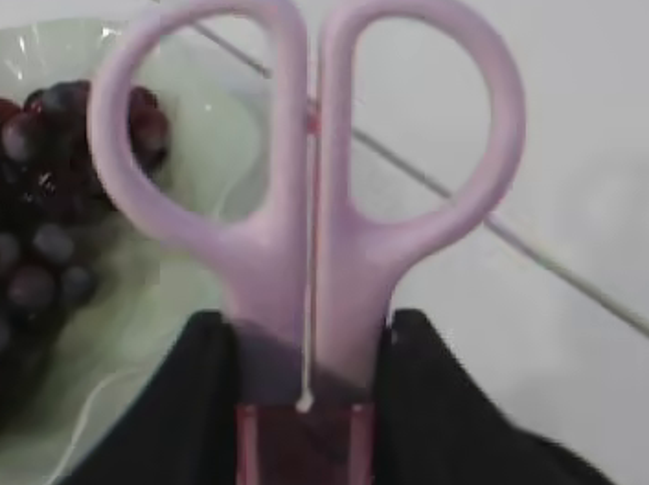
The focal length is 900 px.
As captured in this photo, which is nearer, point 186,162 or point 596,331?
point 596,331

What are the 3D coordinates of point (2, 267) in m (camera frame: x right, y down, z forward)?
(-0.124, 0.009, 0.351)

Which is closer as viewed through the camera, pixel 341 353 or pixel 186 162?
pixel 341 353

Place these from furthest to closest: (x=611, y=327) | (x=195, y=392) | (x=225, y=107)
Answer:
1. (x=225, y=107)
2. (x=611, y=327)
3. (x=195, y=392)

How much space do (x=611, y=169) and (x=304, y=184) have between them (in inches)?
10.88

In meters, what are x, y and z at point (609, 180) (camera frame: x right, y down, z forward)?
(0.111, -0.024, 0.354)

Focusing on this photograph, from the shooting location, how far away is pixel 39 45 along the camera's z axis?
0.407m

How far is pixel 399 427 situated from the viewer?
9.9 centimetres

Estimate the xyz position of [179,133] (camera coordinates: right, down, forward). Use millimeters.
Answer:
(-62, -47, 381)

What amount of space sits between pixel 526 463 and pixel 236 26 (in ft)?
1.315

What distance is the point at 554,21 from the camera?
40.7 centimetres

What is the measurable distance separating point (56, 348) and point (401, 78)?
0.626 ft

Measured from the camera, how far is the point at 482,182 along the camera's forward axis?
10.9 cm

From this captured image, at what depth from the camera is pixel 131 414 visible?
0.092 metres

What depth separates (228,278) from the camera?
0.110m

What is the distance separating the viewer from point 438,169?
37.7cm

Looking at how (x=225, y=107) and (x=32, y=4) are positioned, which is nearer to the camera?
(x=225, y=107)

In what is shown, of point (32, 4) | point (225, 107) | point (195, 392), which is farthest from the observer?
point (32, 4)

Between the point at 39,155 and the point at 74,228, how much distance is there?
0.136 ft

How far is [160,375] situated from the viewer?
99 mm

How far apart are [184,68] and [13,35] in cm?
9.3

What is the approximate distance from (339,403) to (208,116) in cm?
26.6

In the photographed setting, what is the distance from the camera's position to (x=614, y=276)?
1.093 ft
